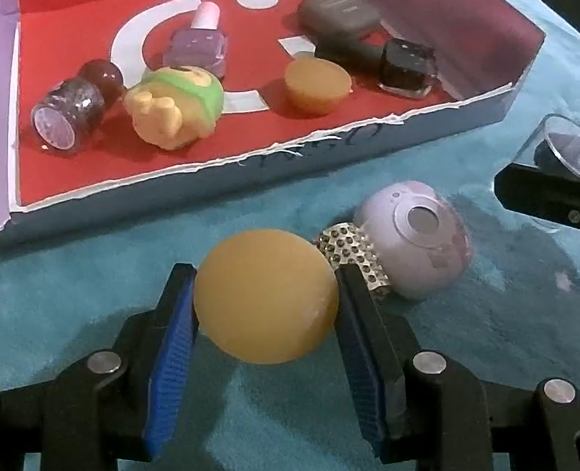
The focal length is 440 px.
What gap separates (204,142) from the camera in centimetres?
21.3

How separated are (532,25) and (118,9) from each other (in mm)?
280

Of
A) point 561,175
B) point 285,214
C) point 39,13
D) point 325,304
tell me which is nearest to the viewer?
point 325,304

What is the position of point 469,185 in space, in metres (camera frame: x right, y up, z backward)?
(0.097, 0.024, -0.226)

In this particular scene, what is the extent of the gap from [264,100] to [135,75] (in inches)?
3.08

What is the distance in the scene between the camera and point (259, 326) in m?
0.113

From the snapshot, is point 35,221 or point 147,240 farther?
point 147,240

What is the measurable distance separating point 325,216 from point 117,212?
0.299 ft

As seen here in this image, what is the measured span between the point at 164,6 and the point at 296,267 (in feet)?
0.839

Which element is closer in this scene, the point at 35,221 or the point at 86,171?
the point at 35,221

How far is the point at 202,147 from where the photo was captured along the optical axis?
210mm

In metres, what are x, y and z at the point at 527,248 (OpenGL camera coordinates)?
(0.122, -0.010, -0.208)

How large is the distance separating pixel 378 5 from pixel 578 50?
233mm

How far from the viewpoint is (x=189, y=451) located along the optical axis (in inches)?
5.46

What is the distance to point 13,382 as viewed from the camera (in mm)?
137

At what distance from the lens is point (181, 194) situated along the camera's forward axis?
0.176 metres

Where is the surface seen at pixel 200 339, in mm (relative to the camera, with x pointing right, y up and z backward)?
(-33, -40, -162)

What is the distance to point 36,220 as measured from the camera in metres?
0.145

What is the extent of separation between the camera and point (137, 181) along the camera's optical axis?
0.482 feet

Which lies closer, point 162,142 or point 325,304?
point 325,304

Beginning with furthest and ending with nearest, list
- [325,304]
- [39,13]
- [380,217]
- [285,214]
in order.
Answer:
1. [39,13]
2. [285,214]
3. [380,217]
4. [325,304]

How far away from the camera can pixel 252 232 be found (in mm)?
121

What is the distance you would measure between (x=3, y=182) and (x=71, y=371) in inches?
6.03
